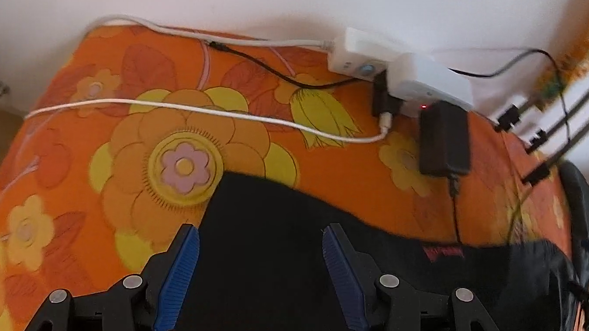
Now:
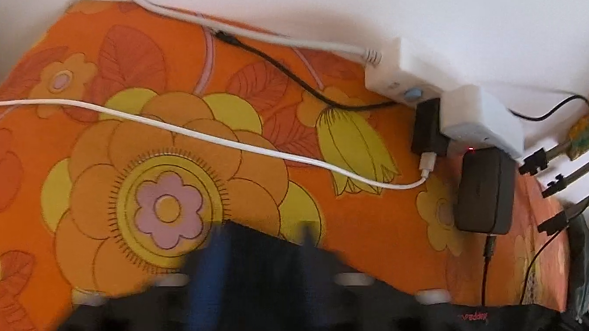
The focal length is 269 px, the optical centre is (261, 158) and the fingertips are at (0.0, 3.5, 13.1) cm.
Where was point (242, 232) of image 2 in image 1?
[237, 176]
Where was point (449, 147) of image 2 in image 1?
[403, 107]
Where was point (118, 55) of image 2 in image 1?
[137, 67]
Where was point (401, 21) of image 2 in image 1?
[351, 15]
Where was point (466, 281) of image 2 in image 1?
[437, 217]
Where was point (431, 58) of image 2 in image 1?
[374, 39]
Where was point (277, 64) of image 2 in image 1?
[257, 61]
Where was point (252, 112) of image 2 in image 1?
[241, 97]
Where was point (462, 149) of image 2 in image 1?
[417, 108]
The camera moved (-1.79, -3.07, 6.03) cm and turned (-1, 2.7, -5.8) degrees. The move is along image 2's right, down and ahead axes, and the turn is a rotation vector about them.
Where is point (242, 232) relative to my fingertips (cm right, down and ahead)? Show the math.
In image 1: (237, 176)
Lens distortion: small
Corrected for the turn = (237, 176) rotated by (1, -2.7, 5.8) degrees = (223, 168)
Parallax in y = 168 − 232 = -64 px
Pixels from centre = 168 − 158 = 10 px
Depth = (focal length × move down − pixels from centre × move ahead) / parallax = (269 × (-3.07) − 10 × 6.03) / (-64) = (-825.83 − 60.3) / (-64) = -886.13 / (-64) = 13.8 cm
Right of the camera = (x − centre x) × depth / focal length = (242 − 261) × 13.8 / 269 = -1.0 cm
Down from the camera = (y − centre y) × depth / focal length = (232 − 158) × 13.8 / 269 = 3.8 cm
From the fingertips = (right, down, depth) − fingertips = (-1.0, 3.8, 13.8) − (0.0, 3.5, 13.1) = (-1.0, 0.3, 0.7) cm
Between the fingers? maybe
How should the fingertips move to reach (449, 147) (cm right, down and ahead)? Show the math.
In image 1: (403, 107)
Lens distortion: too large to triangulate
Depth ≈ 17.7 cm
Right of the camera ≈ 15.1 cm
Down from the camera ≈ -0.9 cm
From the fingertips = (right, down, depth) − fingertips = (15.1, -0.9, 17.7) − (0.0, 3.5, 13.1) = (15.1, -4.4, 4.6) cm
Between the fingers? no
